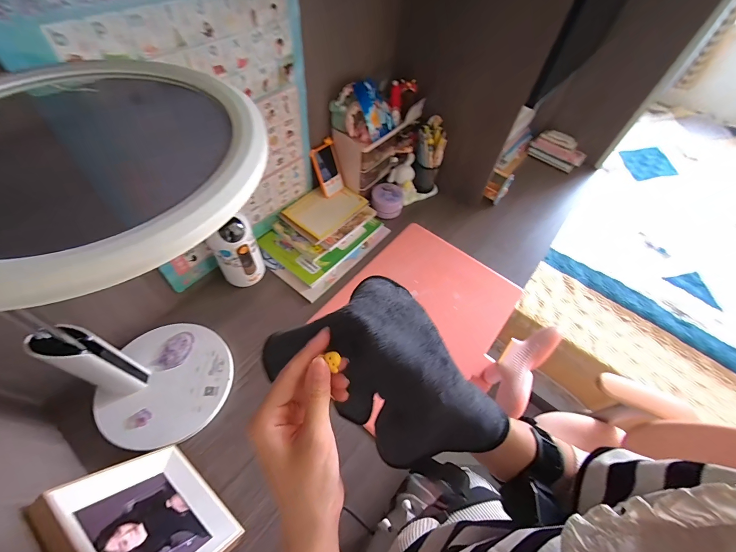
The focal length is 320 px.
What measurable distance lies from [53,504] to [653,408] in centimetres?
100.8

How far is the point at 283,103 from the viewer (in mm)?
581

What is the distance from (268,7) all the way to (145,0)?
17.2cm

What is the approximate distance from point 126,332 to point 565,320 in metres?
1.147

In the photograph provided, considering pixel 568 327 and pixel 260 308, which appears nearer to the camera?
pixel 260 308

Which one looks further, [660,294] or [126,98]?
[660,294]

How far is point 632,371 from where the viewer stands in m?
0.918

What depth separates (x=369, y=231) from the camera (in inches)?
31.38

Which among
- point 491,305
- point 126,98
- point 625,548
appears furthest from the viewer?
point 491,305

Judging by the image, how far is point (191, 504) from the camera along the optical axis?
0.456 metres

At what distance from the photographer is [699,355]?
942 mm

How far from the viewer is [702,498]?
0.172m

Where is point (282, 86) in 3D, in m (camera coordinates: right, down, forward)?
(-0.151, -0.333, 0.559)

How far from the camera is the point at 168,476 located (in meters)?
0.469

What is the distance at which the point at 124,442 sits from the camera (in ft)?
1.626

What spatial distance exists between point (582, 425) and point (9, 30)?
1.180 m

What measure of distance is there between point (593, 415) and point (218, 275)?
104.2 centimetres

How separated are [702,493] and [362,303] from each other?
221mm

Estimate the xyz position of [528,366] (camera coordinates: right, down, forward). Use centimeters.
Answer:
(26.6, 15.0, 52.7)

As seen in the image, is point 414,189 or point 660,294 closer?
point 414,189

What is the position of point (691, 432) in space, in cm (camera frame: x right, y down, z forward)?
(62.9, 30.4, 61.8)

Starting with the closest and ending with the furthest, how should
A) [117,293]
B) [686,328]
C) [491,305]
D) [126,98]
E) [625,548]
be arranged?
[625,548], [126,98], [117,293], [491,305], [686,328]

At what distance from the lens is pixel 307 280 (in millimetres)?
695
